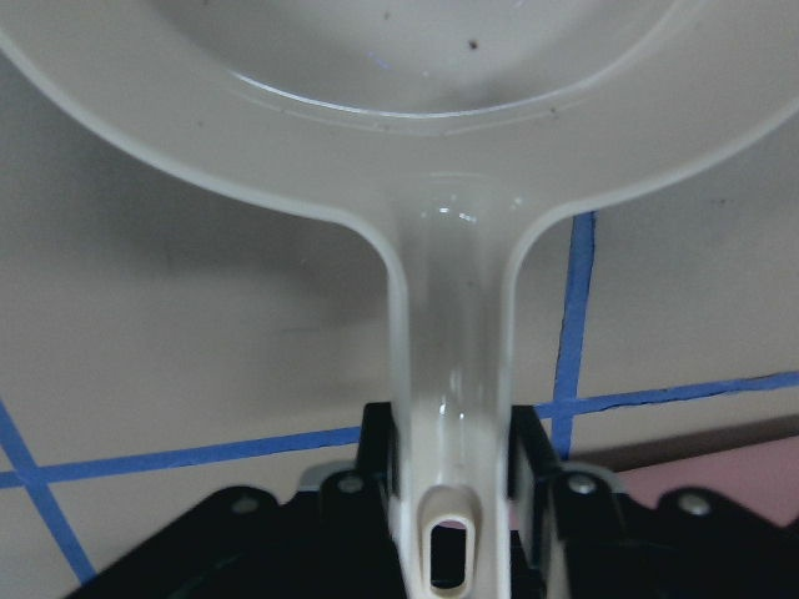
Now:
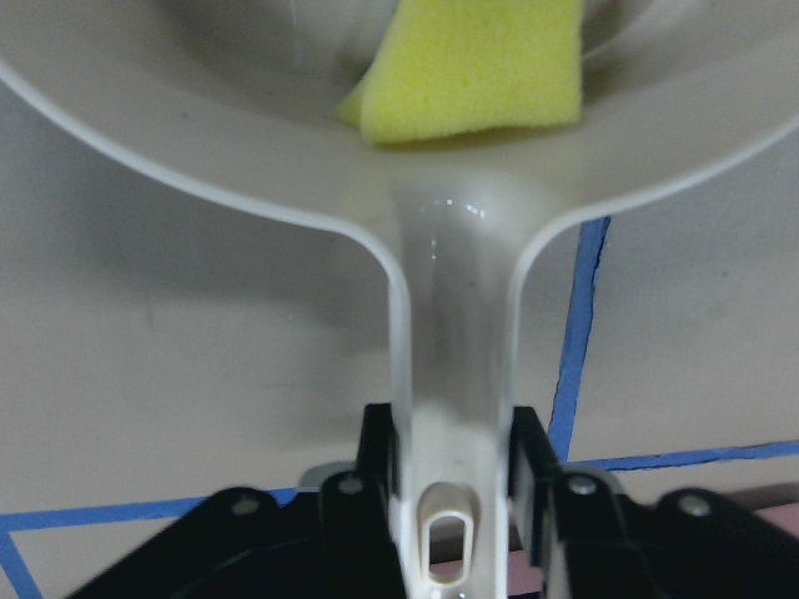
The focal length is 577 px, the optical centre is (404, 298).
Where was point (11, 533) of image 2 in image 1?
[49, 484]
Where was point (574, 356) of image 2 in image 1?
[578, 290]
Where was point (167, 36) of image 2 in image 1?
out of view
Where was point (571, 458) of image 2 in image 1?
[579, 396]
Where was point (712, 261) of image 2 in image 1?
[709, 190]
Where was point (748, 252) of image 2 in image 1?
[744, 180]
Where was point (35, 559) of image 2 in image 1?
[72, 509]
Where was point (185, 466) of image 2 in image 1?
[209, 412]
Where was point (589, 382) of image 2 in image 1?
[594, 317]
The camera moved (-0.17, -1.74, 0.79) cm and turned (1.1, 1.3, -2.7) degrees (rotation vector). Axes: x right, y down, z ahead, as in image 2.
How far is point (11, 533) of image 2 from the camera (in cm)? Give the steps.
In image 1: (49, 484)
Lens distortion: small
Without the rotation = (49, 484) rotated by (-1.1, -1.3, 2.7) degrees = (20, 481)
Parallax in y = 481 − 533 = -52 px
Pixels from centre = 481 − 298 = 183 px
Depth = (focal length × move down − pixels from centre × move ahead) / parallax = (577 × (-1.74) − 183 × 0.79) / (-52) = (-1003.98 − 144.57) / (-52) = -1148.55 / (-52) = 22.1 cm
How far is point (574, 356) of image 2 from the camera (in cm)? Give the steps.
In image 1: (578, 290)
Lens distortion: small
Without the rotation = (578, 290) rotated by (-1.1, -1.3, 2.7) degrees = (564, 309)
Parallax in y = 309 − 356 = -47 px
Pixels from centre = 309 − 298 = 11 px
Depth = (focal length × move down − pixels from centre × move ahead) / parallax = (577 × (-1.74) − 11 × 0.79) / (-47) = (-1003.98 − 8.69) / (-47) = -1012.67 / (-47) = 21.5 cm
